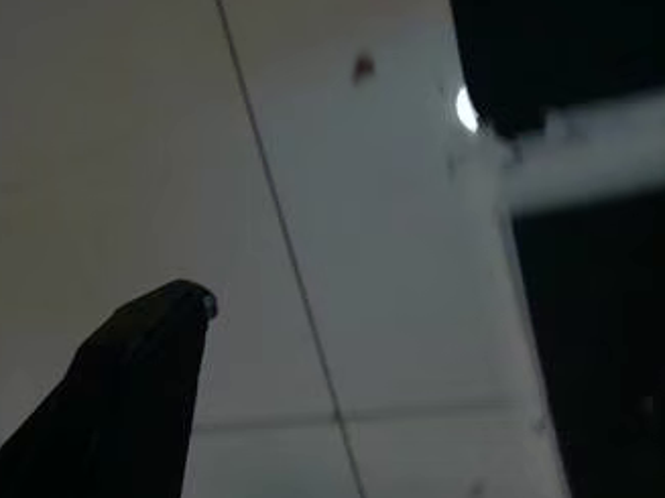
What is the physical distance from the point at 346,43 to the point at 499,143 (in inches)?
5.71

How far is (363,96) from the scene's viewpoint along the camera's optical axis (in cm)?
66.3

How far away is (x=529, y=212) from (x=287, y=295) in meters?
0.240

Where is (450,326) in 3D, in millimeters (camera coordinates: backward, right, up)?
(-723, 105, -67)

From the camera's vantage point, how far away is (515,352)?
2.329ft

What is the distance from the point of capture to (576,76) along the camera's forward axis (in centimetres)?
58.9

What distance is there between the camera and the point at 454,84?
62.9 centimetres

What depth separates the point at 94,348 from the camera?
91mm

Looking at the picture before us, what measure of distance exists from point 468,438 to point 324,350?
15.6 cm

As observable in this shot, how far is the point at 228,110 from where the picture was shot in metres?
0.708

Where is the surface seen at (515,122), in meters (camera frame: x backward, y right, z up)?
(-0.620, 0.141, 0.097)

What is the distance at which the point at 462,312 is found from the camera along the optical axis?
2.340ft

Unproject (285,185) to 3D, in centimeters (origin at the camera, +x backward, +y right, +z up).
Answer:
(-71.7, -3.9, 5.5)

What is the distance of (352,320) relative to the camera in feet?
2.470

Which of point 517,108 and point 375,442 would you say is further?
point 375,442

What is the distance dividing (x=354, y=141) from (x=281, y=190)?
0.083 metres

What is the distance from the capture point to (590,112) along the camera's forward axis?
59.3 cm

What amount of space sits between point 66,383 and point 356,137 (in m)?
0.603

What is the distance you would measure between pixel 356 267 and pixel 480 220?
0.123 m
